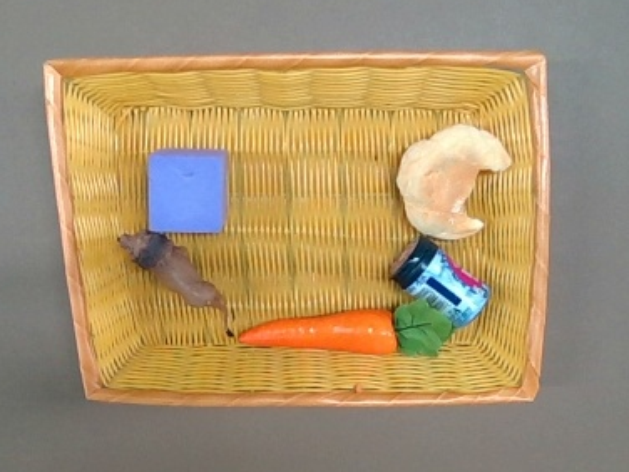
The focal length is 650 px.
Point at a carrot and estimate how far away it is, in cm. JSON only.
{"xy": [352, 332], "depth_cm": 56.7}
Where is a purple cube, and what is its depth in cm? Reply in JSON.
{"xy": [188, 178], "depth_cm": 51.8}
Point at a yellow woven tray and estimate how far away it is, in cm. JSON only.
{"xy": [315, 131], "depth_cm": 55.9}
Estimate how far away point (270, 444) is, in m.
0.626
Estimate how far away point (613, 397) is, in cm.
60.4
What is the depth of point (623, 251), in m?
0.576
